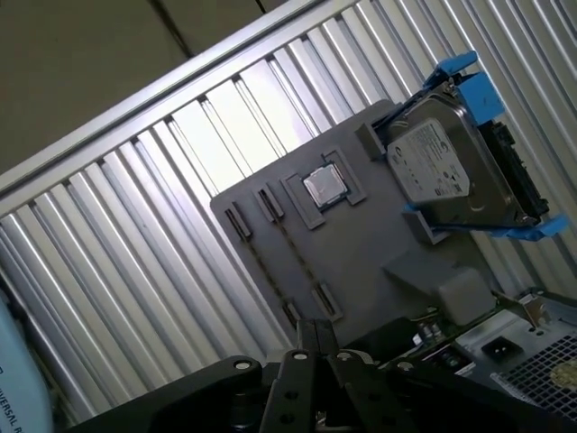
- the spot at <107, 386> or the spot at <320, 341> nearer to camera
= spot at <320, 341>
- The spot at <132, 127>: less than 20 cm from camera?
= nope
- Determine whether the spot at <472, 276> is positioned farther from the camera than the spot at <318, 244>.
= nope
